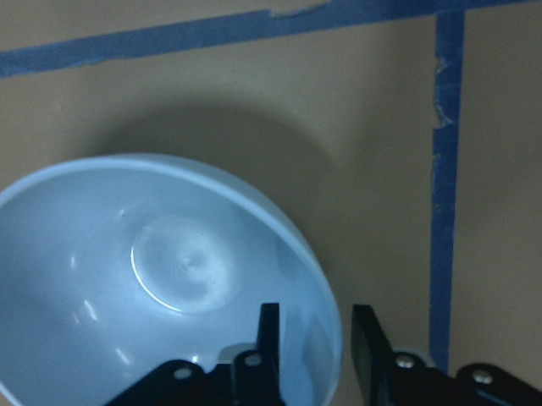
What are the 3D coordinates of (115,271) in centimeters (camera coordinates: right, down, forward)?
(-7.4, 3.2, 18.1)

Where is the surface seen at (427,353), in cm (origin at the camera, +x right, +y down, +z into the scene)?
(7.8, 8.0, 20.7)

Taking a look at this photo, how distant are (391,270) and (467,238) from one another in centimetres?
3.6

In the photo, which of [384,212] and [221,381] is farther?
[384,212]

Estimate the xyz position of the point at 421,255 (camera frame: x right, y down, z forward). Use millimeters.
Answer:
(66, 25, 181)

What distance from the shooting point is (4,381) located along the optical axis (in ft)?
0.510

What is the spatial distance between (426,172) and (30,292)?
0.170 m

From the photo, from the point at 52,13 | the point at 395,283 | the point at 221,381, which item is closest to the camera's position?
the point at 221,381

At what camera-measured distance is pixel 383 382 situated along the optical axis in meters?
0.112

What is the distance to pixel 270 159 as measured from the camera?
6.68 inches

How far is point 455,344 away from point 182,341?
0.449ft

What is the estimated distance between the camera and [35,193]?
0.149m

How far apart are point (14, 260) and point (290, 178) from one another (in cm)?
11.4

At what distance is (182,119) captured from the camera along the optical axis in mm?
166

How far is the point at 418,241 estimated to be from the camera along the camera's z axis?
17.9cm

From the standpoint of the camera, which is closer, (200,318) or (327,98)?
(327,98)

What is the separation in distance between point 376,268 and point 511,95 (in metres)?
0.091

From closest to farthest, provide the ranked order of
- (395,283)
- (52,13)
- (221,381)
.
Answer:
(221,381) < (52,13) < (395,283)

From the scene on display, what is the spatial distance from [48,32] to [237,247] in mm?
116

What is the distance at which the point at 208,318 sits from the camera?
0.192 meters

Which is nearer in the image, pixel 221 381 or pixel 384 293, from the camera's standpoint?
pixel 221 381

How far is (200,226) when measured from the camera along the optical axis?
0.173m

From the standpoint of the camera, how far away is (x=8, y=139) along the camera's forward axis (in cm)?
17.7
